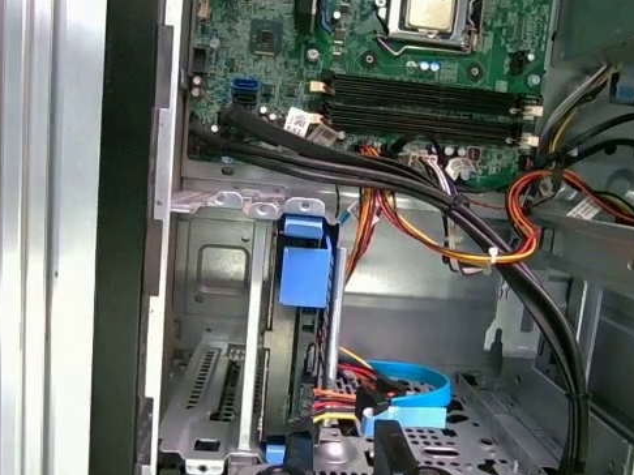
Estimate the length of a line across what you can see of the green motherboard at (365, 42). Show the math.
Physical span ~ 24.6 cm
Edges: (194, 33), (545, 53)
Span in the image = sqrt((545 - 194)**2 + (53 - 33)**2) = 352 px
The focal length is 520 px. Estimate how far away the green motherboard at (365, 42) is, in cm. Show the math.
Distance from the camera = focal length * physical span / span in the image = 520 * 24.6 / 352 = 36.3 cm
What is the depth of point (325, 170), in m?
0.293
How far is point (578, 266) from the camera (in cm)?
30.8
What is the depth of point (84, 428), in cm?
39.3
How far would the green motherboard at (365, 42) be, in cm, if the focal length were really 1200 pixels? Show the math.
Distance from the camera = focal length * physical span / span in the image = 1200 * 24.6 / 352 = 83.9 cm
